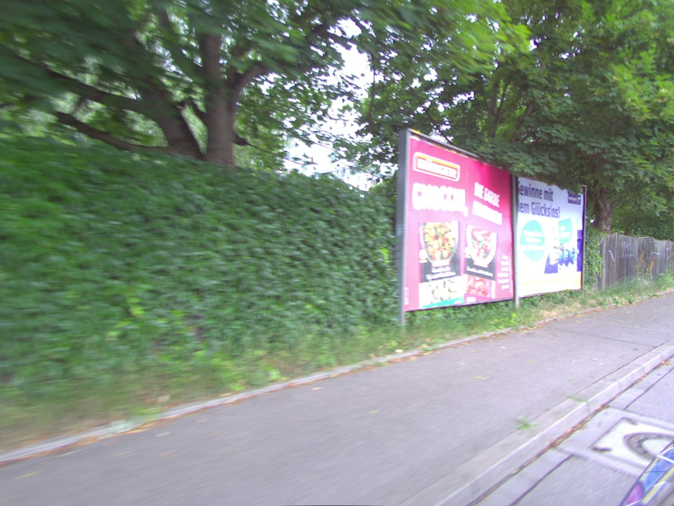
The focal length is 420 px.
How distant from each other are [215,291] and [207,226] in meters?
0.66

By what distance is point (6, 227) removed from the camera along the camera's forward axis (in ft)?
10.3

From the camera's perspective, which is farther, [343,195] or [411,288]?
[411,288]

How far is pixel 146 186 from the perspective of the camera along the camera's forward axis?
393 cm

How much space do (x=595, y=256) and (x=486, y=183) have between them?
6010mm

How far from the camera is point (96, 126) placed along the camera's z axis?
16.4 ft

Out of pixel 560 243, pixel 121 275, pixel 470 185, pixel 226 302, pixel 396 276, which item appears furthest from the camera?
pixel 560 243

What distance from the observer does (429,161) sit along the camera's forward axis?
21.8 ft

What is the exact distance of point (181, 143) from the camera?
545cm

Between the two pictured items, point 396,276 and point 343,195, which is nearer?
point 343,195

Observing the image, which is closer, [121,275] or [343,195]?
[121,275]

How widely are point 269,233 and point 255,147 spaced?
5.62 ft

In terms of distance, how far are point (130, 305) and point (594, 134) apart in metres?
7.32

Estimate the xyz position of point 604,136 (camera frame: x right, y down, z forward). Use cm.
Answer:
(443, -185, 694)

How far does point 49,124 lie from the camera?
4642mm

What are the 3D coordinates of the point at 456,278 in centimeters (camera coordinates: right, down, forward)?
(208, 42, 728)

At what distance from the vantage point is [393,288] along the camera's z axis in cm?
617

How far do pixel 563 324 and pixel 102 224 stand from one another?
24.4 ft

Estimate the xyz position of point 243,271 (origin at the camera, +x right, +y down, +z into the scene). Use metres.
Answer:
(-1.01, 0.20, 4.54)

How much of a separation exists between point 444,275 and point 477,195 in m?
1.79

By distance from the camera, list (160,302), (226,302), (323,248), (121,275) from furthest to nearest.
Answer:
(323,248) → (226,302) → (160,302) → (121,275)

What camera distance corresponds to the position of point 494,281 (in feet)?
26.9

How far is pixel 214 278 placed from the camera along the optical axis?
4.41 m
